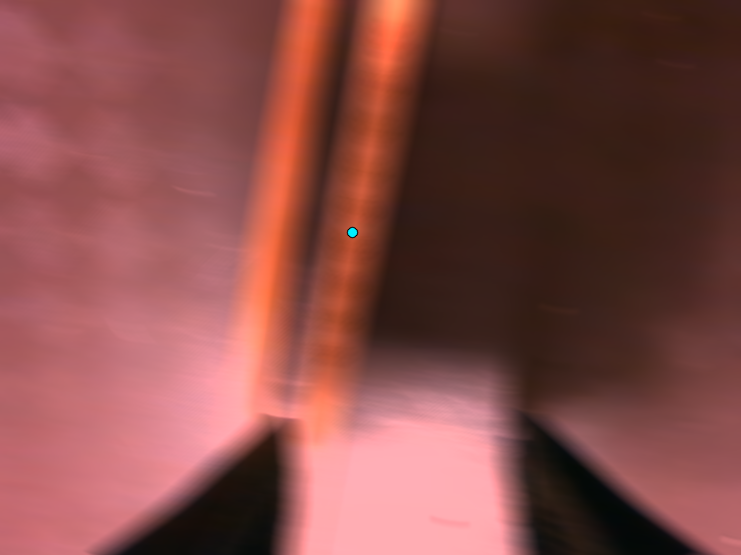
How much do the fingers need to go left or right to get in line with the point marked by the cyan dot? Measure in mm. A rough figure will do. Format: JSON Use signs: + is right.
{"right_mm": -8}
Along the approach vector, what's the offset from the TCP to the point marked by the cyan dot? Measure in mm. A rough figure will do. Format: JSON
{"value_mm": 21}
